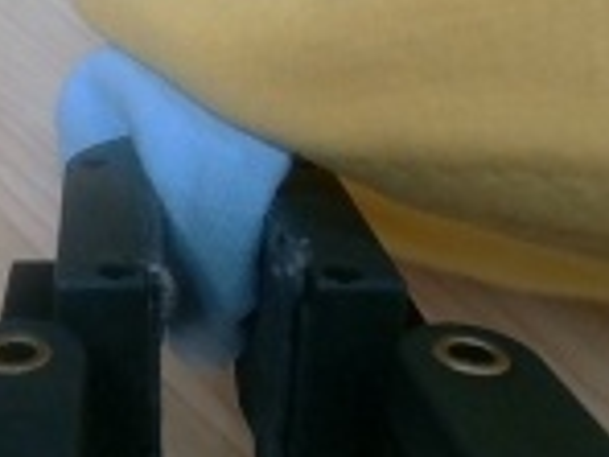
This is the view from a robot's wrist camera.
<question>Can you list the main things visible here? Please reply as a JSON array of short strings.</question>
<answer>["gripper fingers", "piece of cloth", "large fabric item", "wood-grain surface"]</answer>
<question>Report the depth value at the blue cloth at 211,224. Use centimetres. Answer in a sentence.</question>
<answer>The depth is 9.6 centimeters.</answer>
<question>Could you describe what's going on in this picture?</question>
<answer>A dark two-fingered gripper has a piece of light blue cloth between its fingers. A large yellow fabric item fills the upper right, partly covering the blue cloth. Beneath everything is a light surface with a wood-like grain.</answer>
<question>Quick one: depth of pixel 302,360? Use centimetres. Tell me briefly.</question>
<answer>Maybe 8.1 centimeters.</answer>
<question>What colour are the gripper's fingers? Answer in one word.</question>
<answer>Black</answer>
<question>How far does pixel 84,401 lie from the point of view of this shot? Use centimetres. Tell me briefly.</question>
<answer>6.6 centimeters or so.</answer>
